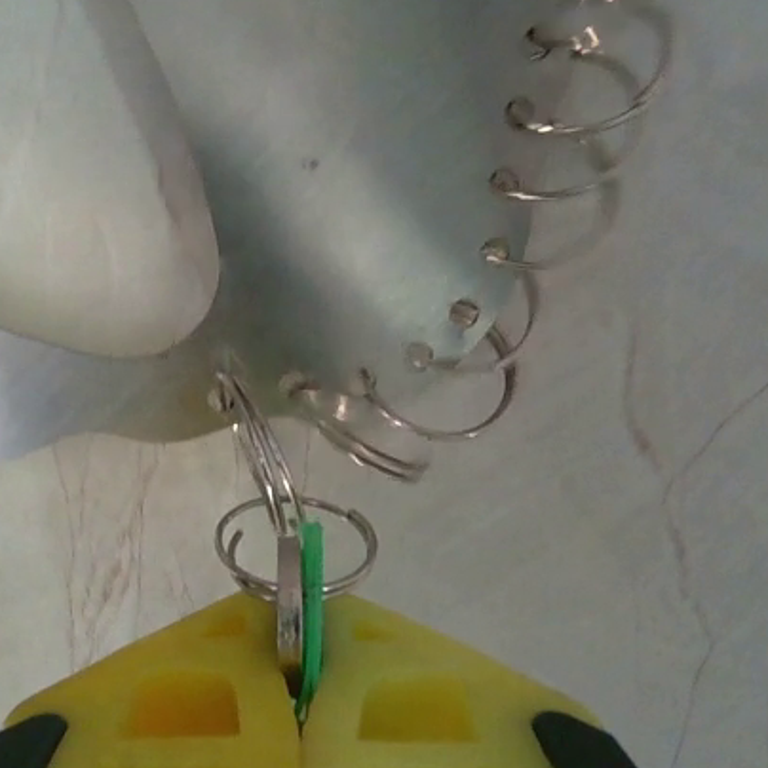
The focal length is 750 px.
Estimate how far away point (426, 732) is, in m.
0.071
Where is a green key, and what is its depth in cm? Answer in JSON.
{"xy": [310, 603], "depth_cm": 7.5}
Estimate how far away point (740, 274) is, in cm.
12.2
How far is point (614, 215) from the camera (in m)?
0.116
